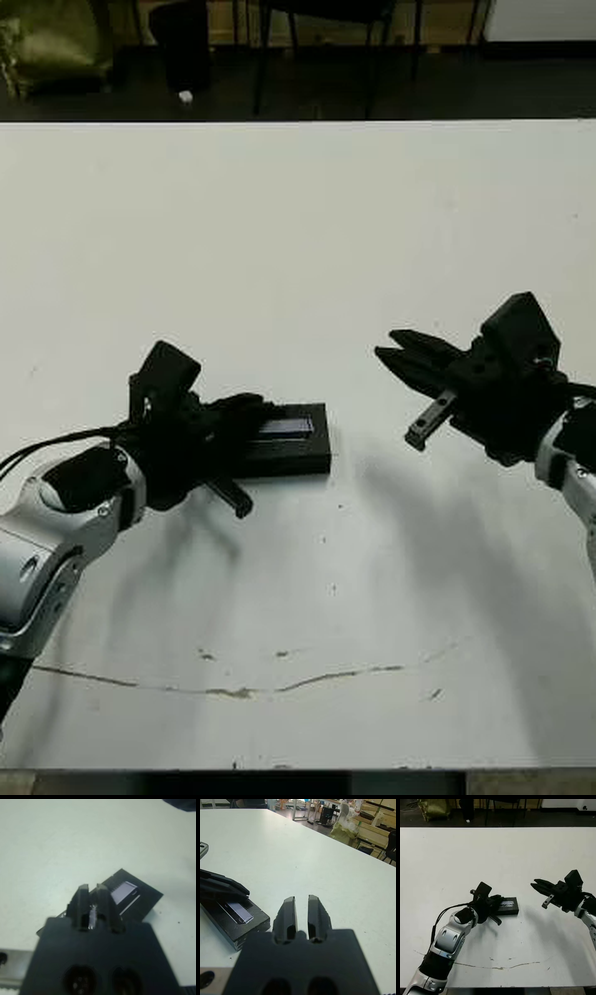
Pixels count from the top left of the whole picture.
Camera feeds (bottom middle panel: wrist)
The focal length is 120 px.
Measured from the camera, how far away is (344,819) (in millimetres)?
2182

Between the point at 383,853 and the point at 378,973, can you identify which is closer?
the point at 378,973

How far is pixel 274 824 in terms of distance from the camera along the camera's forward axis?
0.649 m

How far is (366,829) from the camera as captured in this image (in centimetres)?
217.2

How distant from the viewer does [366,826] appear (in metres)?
2.162

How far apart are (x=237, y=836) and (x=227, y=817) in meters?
0.257

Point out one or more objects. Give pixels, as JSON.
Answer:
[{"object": "box", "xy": [249, 930]}]

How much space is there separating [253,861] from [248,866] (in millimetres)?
28

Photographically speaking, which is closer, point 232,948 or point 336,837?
point 232,948

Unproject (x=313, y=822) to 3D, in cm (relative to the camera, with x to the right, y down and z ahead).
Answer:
(49.9, -235.6, 392.6)

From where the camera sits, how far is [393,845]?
181.3 centimetres

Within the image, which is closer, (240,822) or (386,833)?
(240,822)

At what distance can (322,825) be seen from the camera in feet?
13.024

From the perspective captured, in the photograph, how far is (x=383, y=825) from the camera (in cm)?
221.1

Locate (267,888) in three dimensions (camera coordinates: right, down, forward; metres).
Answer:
(-0.064, -0.017, 0.259)

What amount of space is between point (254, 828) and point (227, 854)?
0.871ft

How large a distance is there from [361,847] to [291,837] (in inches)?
87.94

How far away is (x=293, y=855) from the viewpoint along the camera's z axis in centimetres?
40.2
